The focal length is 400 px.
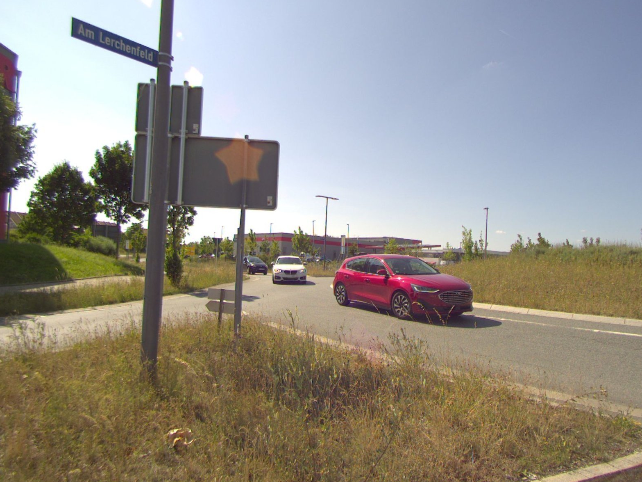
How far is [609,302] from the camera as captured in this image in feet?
34.0

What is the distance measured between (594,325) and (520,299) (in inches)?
124

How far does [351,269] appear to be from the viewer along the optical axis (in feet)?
36.1

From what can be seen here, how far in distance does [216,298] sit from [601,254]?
1576cm

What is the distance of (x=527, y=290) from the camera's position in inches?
462

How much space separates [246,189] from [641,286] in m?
12.2

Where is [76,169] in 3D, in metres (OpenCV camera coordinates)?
(-26.27, -7.34, 43.08)

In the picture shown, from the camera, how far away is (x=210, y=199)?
535 centimetres

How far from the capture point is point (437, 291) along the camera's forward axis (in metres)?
9.11

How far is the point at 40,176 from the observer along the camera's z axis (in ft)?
136

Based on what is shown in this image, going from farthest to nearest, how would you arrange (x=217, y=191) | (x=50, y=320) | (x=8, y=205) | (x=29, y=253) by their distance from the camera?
(x=8, y=205), (x=29, y=253), (x=50, y=320), (x=217, y=191)

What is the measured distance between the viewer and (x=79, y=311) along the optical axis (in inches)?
363

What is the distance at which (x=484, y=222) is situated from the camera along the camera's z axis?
42.0 m

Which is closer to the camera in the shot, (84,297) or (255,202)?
(255,202)

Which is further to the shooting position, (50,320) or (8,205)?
(8,205)

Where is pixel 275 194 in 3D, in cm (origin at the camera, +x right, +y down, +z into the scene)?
(-63, -62, 557)

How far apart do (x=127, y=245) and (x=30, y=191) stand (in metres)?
35.5

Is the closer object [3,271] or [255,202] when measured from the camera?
[255,202]

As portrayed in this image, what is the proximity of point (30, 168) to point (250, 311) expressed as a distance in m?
11.4

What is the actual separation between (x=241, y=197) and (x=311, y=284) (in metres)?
12.8

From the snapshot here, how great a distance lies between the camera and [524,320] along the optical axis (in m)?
8.80

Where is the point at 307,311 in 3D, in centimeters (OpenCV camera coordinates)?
(-31, 161, 959)

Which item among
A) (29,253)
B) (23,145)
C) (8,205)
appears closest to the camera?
(23,145)
